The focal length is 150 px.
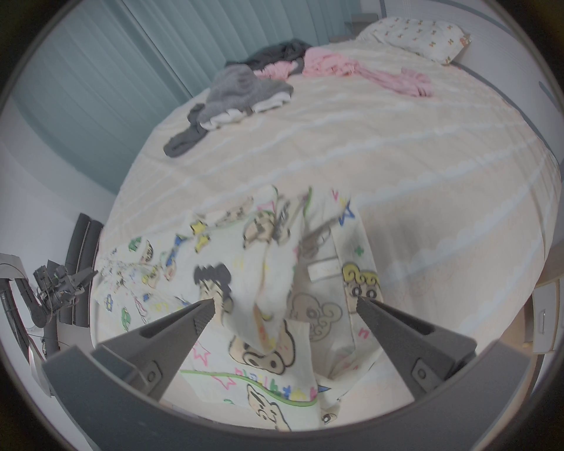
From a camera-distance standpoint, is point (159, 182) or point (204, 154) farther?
point (159, 182)

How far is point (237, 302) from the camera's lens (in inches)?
3.81

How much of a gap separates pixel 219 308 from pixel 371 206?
163 mm

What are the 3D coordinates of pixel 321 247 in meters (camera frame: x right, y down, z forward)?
(0.038, 0.020, 0.138)

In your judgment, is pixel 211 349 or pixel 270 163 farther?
pixel 270 163

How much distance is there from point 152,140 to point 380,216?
1.080 metres

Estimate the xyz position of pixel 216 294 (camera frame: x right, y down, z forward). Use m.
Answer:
(-0.050, 0.053, 0.106)

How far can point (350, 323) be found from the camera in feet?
0.344

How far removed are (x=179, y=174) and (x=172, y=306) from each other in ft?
0.936

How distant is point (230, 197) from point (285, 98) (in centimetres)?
26.5

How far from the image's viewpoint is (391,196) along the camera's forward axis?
135 millimetres

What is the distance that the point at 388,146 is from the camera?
0.159 m

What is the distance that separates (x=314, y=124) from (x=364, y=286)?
0.778ft

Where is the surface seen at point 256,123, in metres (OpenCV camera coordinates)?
(-0.049, -0.207, 0.268)

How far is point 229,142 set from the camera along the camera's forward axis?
0.270m

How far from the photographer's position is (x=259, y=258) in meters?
0.106

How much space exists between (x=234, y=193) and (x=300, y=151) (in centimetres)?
11.0

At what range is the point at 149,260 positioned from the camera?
0.706ft

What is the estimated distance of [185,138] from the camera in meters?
0.312

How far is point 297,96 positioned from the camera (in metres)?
0.277

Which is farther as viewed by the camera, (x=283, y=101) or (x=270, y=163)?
(x=283, y=101)

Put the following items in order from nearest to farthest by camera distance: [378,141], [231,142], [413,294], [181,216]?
[413,294], [378,141], [181,216], [231,142]

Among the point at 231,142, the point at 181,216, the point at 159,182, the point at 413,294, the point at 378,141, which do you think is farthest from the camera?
the point at 159,182
